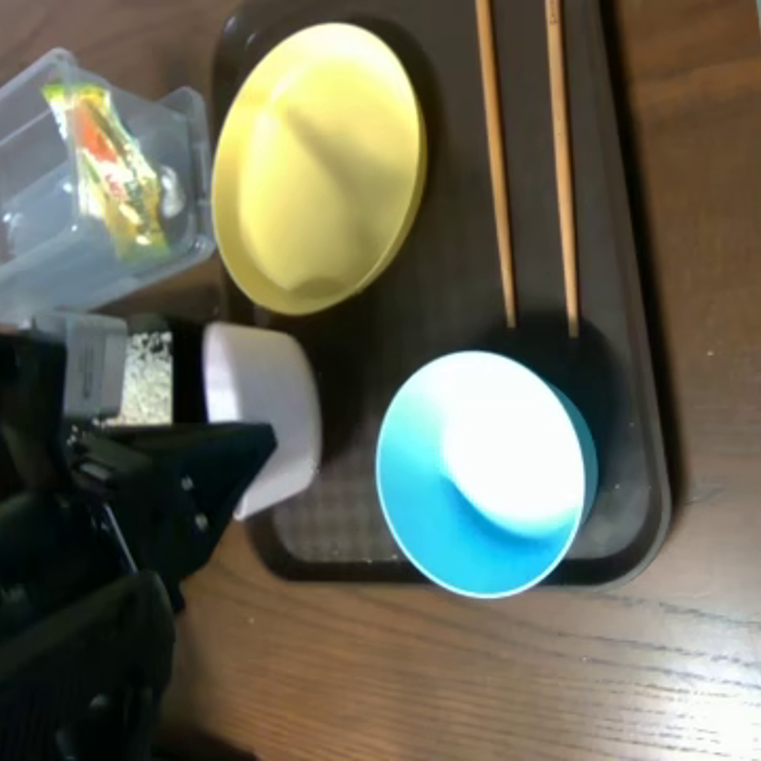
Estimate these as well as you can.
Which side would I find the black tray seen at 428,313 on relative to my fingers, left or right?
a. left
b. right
a. left
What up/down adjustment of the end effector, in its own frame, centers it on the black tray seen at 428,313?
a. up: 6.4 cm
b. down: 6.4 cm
b. down: 6.4 cm
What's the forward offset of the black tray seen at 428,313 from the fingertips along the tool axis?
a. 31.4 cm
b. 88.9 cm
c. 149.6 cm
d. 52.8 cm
a. 31.4 cm
